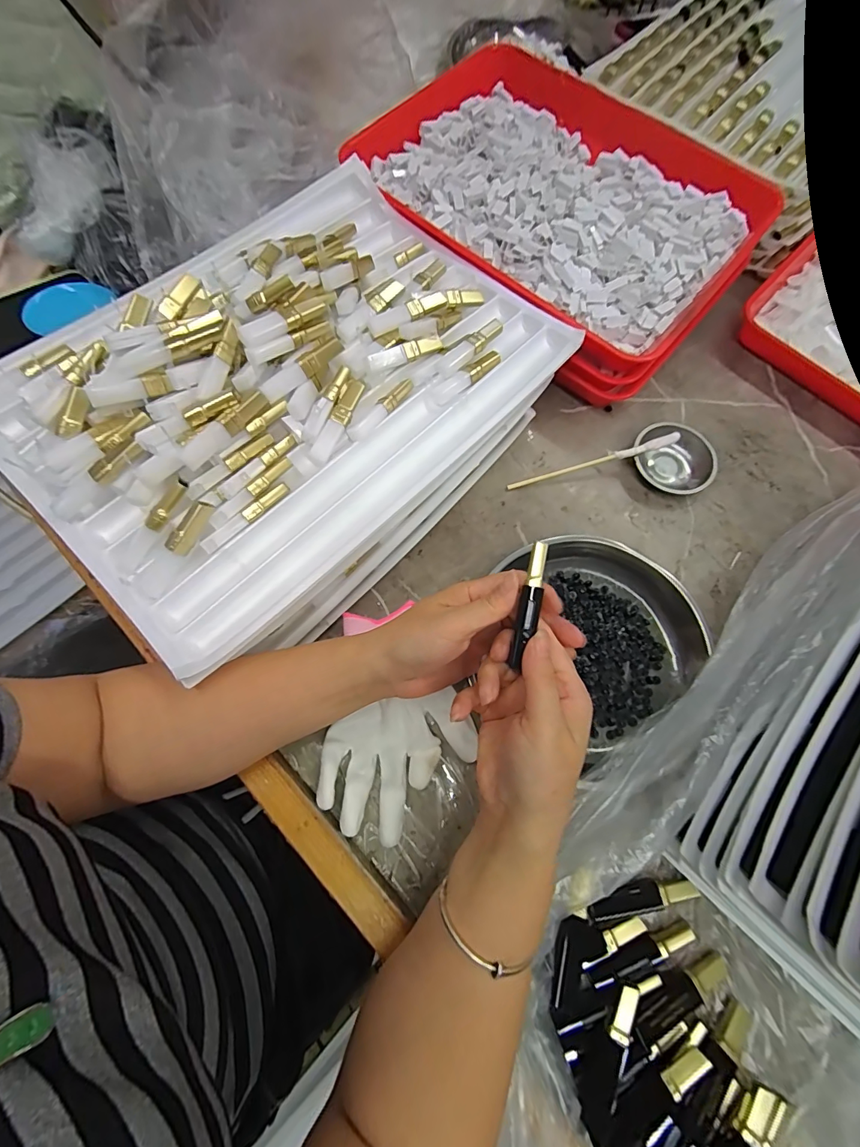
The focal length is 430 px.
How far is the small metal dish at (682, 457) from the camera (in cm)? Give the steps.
Endpoints: (633, 460), (718, 461)
True span ≈ 8.6 cm
Span in the image = √((718 - 633)² + (461 - 460)²) = 85 px
Distance = focal length × true span / span in the image = 430 × 8.6 / 85 = 43.5 cm
